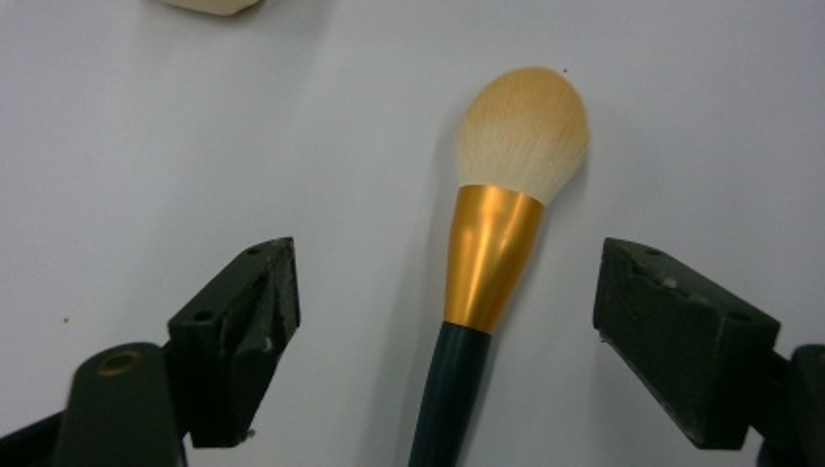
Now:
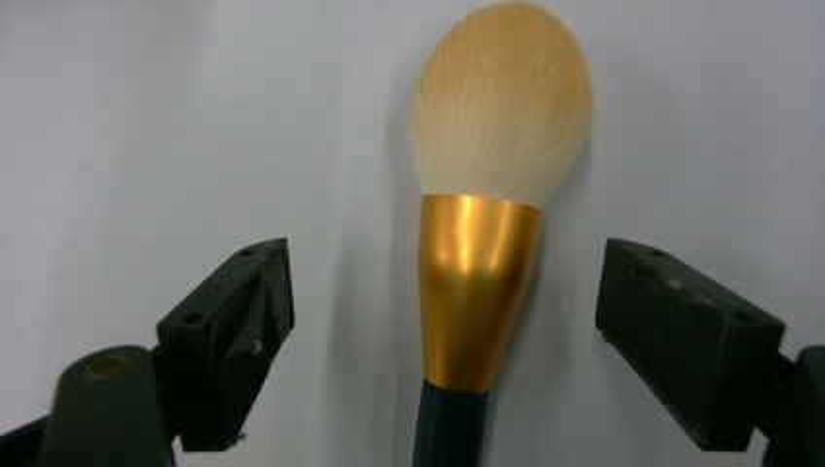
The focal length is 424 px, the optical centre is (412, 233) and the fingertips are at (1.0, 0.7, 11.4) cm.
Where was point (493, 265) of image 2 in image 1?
[505, 240]
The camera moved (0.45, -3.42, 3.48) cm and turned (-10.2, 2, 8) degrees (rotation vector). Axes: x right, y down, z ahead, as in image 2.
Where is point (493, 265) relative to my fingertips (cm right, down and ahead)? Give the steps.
In image 1: (505, 240)
Lens distortion: small
With the camera's turn undone = (505, 240) rotated by (10.2, -2, -8) degrees = (486, 152)
Disparity in y = 152 - 265 = -113 px
Pixels from centre = 152 - 233 = -81 px
Depth = (focal length * move down - pixels from centre * move ahead) / disparity = (424 * (-3.42) - (-81) * 3.48) / (-113) = (-1450.08 - (-281.88)) / (-113) = -1168.2 / (-113) = 10.3 cm
Right of the camera = (x - centre x) * depth / focal length = (493 - 412) * 10.3 / 424 = 2.0 cm
Down from the camera = (y - centre y) * depth / focal length = (265 - 233) * 10.3 / 424 = 0.8 cm
From the fingertips = (right, down, depth) - fingertips = (2.0, 0.8, 10.3) - (1.0, 0.7, 11.4) = (1.0, 0.1, -1.1) cm
Would closing now pinch that exact spot? yes
